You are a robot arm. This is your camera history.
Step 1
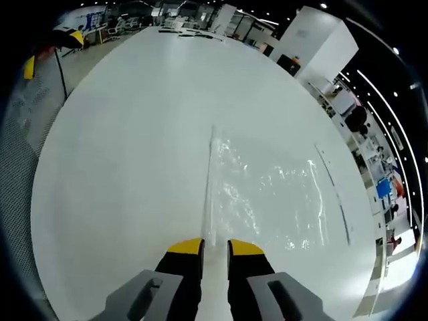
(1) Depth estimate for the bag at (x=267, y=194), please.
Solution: 0.174 m
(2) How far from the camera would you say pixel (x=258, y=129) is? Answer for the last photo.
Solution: 0.233 m
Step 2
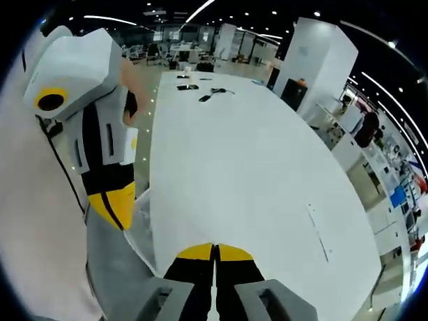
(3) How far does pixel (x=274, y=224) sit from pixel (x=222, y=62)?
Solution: 6.431 m
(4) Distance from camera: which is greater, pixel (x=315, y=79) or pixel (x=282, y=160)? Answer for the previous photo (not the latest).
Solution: pixel (x=315, y=79)
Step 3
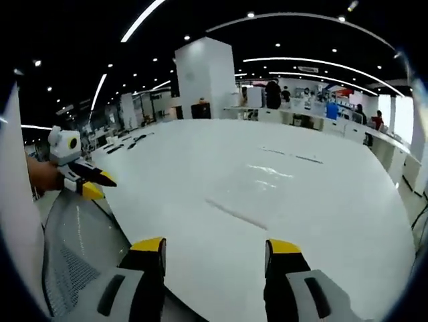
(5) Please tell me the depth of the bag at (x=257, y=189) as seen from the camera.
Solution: 0.354 m
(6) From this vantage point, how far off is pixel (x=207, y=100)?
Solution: 2.743 m
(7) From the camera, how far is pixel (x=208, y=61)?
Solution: 2.284 m
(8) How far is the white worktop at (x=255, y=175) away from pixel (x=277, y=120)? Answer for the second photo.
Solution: 0.584 m
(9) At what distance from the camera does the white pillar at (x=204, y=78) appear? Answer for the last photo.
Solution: 2.542 m
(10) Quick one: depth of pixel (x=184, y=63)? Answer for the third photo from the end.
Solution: 0.286 m
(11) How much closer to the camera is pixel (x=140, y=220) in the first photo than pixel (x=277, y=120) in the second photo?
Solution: 0.826 m
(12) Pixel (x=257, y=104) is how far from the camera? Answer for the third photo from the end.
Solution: 0.282 m
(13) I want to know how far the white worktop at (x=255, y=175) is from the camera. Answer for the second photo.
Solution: 0.554 m
